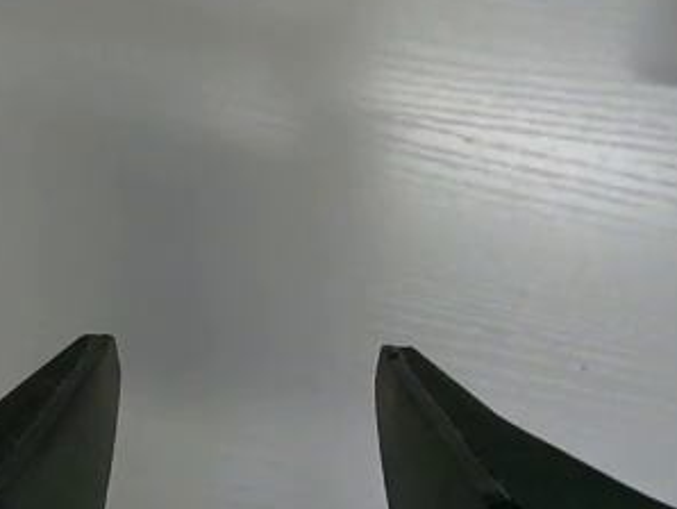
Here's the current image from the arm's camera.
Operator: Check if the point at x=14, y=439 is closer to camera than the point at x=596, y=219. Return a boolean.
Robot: True
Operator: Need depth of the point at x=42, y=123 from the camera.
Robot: Approximately 0.276 m
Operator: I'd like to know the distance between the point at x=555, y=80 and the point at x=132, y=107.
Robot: Approximately 0.131 m
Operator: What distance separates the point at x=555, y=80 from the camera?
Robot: Approximately 0.279 m
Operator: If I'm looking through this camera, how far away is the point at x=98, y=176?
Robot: Approximately 0.279 m
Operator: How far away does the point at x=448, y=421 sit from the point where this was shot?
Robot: Approximately 0.106 m
